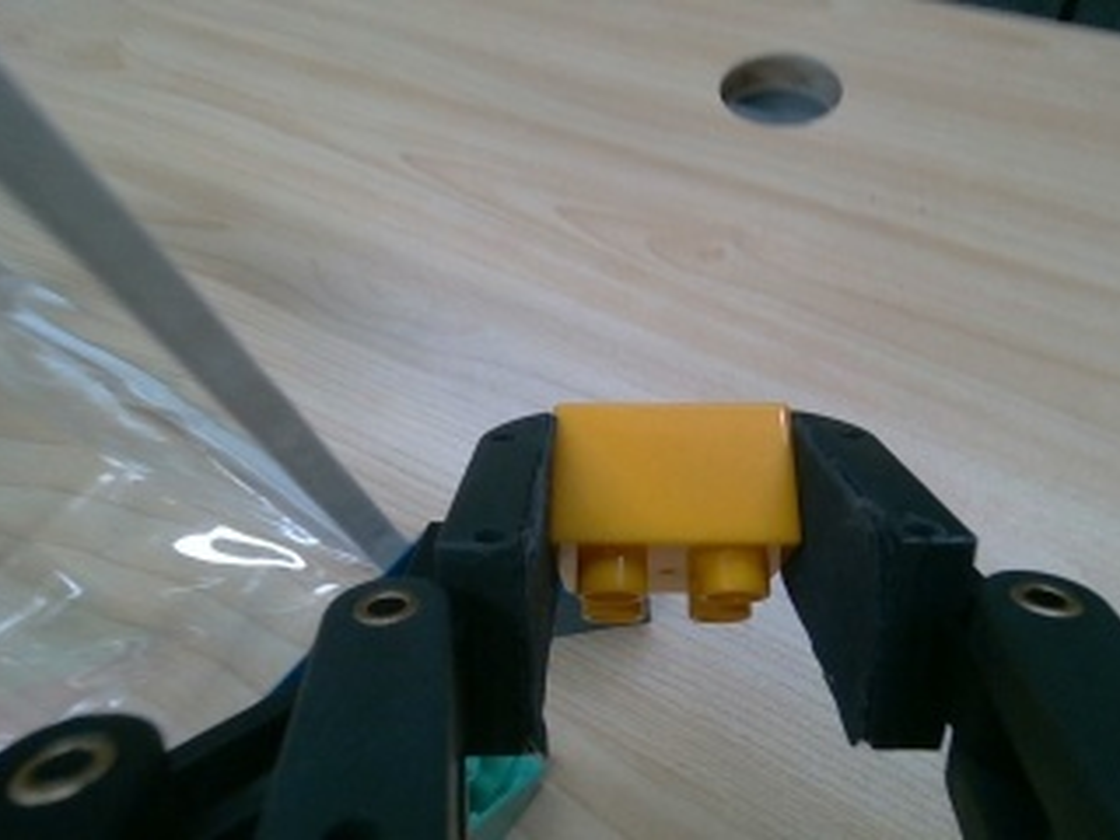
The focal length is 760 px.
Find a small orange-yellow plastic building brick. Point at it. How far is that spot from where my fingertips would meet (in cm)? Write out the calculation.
Where the fingertips would meet: at (667, 464), depth ≈ 11.2 cm
Small orange-yellow plastic building brick: at (673, 512), depth ≈ 9.4 cm
Forward = object depth − fingertip depth = 9.4 − 11.2 = -1.8 cm
Right of the fingertips ≈ -0.1 cm
Down from the fingertips ≈ 0.5 cm
Straight-line distance = √(forward² + right² + down²) = √((-1.8)² + (-0.1)² + 0.5²) = 1.9 cm
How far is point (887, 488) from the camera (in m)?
0.08
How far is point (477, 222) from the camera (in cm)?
28.3
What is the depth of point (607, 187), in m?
0.29
